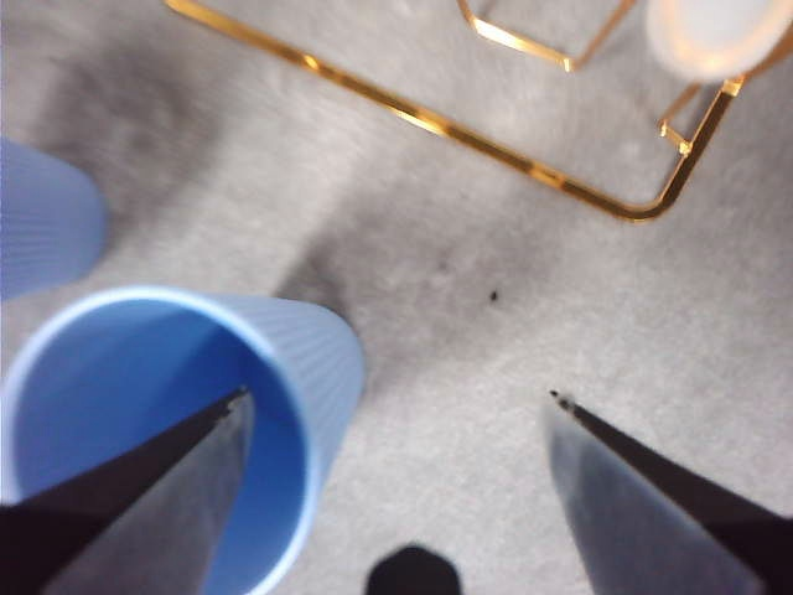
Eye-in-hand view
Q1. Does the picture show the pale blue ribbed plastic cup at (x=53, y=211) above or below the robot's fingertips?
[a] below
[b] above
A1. b

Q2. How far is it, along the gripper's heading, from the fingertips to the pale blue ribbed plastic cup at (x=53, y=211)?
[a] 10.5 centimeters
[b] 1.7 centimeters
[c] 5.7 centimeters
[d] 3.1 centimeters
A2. a

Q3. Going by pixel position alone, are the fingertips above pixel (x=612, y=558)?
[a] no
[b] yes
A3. b

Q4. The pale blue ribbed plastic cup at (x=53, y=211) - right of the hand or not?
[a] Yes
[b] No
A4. b

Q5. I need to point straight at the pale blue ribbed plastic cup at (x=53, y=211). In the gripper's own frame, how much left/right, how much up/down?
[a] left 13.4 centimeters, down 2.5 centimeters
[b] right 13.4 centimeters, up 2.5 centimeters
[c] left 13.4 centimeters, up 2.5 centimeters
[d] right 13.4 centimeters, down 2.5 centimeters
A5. c

